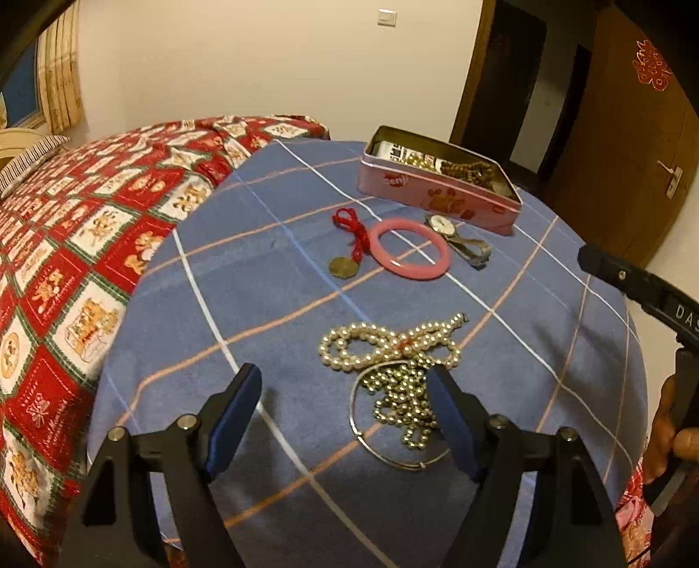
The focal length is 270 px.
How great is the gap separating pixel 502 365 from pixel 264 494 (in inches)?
6.81

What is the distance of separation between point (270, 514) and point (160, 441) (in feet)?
0.23

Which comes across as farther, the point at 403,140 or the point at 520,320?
the point at 403,140

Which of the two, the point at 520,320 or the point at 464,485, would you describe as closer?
the point at 464,485

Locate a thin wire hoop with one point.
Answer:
[363, 420]

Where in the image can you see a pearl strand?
[389,345]

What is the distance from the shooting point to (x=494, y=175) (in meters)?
0.34

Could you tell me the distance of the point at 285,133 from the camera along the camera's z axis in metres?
0.43

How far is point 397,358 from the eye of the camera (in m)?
0.16

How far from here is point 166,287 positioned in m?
0.17

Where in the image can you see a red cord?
(364,239)

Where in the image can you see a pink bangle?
(409, 249)

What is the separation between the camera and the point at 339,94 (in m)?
1.09

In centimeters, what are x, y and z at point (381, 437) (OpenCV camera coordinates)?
(2.1, 7.5, 12.9)

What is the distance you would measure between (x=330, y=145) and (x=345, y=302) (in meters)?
0.30

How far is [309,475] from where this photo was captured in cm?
10.8

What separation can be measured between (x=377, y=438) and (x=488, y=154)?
10.618 ft

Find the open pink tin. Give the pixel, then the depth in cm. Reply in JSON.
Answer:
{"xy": [437, 197], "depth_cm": 26.9}

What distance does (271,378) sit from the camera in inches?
5.54

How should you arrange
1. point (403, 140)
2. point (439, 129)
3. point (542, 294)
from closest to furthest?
point (542, 294) < point (403, 140) < point (439, 129)

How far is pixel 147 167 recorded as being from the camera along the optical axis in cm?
29.8

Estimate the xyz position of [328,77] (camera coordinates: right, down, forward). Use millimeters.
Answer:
(-67, -1126, 1027)

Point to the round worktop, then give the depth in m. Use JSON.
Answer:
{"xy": [271, 306], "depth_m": 0.174}
